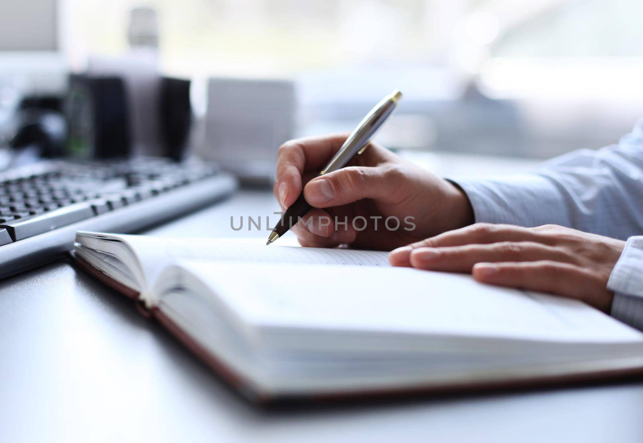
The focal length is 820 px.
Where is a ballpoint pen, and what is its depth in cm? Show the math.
Location: (341, 159)
Edges: (267, 243), (399, 92)
Size in the image = sqrt((399 - 267)^2 + (243 - 92)^2) = 201 px
Physical size ≈ 12.5 cm
Distance from the camera = focal length * physical size / size in the image = 820 * 12.5 / 201 = 51.0 cm
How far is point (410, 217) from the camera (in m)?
0.503
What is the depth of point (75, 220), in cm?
48.0
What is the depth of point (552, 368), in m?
0.343
